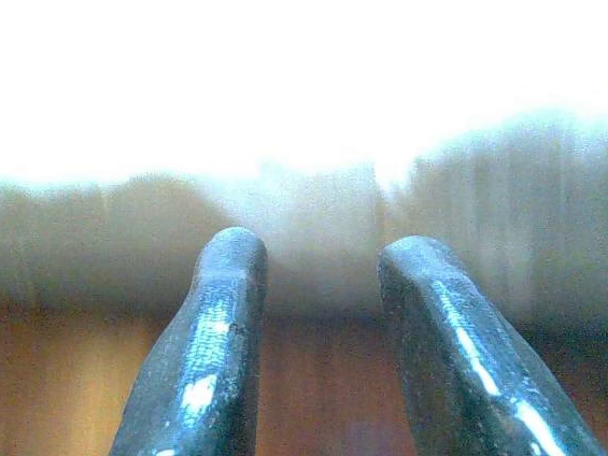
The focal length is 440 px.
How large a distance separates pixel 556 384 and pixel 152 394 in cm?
5.4

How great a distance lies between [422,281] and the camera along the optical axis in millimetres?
73

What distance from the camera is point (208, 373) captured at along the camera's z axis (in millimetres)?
55

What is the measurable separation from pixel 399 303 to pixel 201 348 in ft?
0.14

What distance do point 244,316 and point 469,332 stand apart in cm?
3.3

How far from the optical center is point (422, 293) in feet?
0.24

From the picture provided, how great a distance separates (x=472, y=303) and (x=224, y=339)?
3.8cm

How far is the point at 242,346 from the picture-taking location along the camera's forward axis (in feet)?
0.20

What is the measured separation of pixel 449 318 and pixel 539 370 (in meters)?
0.01

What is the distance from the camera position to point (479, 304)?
0.07 metres

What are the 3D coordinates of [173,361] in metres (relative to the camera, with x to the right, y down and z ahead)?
(-0.018, 0.018, 0.058)

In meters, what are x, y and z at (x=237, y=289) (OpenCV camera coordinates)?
(-0.011, 0.010, 0.069)

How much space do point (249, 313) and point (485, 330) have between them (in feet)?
0.11

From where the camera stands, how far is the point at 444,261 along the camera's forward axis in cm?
7.9

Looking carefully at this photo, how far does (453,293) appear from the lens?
0.07 meters

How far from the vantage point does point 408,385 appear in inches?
3.28

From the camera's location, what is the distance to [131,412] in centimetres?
5.7

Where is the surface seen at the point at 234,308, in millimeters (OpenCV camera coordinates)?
(-11, 12, 65)
